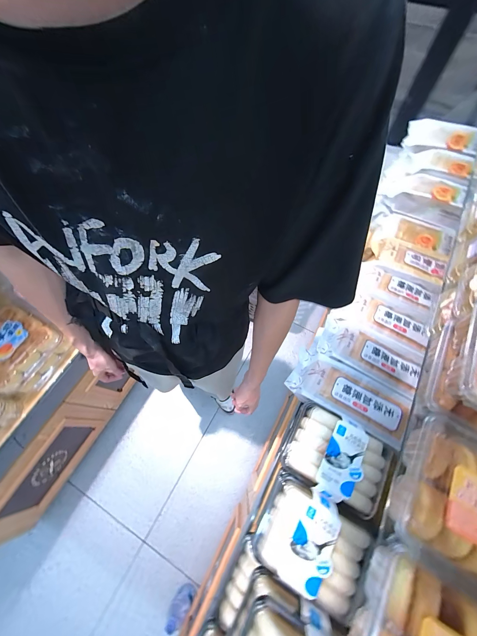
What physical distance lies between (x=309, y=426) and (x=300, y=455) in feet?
0.20

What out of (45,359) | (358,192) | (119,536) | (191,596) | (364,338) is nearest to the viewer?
(358,192)

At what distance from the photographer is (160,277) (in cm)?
27.6

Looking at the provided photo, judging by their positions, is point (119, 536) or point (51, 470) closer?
point (51, 470)

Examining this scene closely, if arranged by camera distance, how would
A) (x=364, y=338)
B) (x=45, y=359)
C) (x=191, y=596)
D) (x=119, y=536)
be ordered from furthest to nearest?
(x=119, y=536)
(x=191, y=596)
(x=45, y=359)
(x=364, y=338)

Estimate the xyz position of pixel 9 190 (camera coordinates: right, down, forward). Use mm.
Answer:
(-164, -92, 178)

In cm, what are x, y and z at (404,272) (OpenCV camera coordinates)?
(47.4, -12.9, 70.8)

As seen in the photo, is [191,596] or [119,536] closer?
[191,596]

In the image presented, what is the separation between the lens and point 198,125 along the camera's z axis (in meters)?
0.15

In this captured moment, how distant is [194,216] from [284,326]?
0.26 meters

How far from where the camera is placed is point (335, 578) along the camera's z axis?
0.43 metres

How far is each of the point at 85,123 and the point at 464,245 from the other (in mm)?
618

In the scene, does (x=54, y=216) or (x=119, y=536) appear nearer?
(x=54, y=216)

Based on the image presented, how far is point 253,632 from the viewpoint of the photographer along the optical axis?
36.8 centimetres

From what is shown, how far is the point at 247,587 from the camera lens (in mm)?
482

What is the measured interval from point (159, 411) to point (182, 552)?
1.774 ft

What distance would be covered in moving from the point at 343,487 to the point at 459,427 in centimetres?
26.1

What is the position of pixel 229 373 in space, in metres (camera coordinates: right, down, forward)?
(-0.028, 0.182, 0.817)

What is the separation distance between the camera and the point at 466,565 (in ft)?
0.88

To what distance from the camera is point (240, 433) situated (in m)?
1.16

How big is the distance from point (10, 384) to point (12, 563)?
860mm

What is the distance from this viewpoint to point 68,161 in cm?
16.6

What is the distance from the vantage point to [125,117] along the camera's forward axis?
14.5cm
